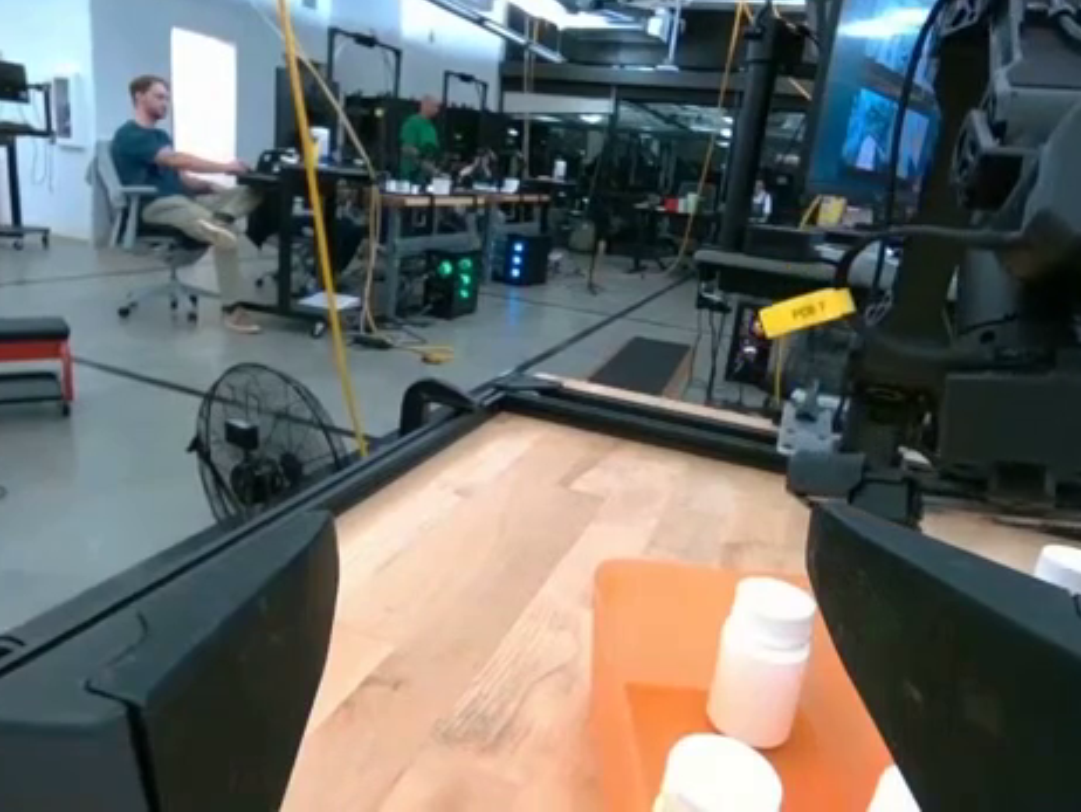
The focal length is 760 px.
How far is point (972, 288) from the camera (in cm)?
33.2
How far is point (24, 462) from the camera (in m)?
2.526
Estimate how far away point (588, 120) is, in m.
5.309
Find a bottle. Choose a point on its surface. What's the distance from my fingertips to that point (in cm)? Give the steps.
Where the fingertips would meet: pixel (568, 531), depth ≈ 11.0 cm
Bottle: pixel (768, 625), depth ≈ 33.9 cm
Ahead = object depth - fingertip depth = 33.9 - 11.0 = 22.9 cm
Right of the fingertips ≈ 11.1 cm
Down from the fingertips ≈ 8.3 cm
Straight-line distance = √(ahead² + right² + down²) = √(22.9² + 11.1² + 8.3²) = 26.8 cm
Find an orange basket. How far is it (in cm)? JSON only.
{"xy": [661, 600], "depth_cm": 38.7}
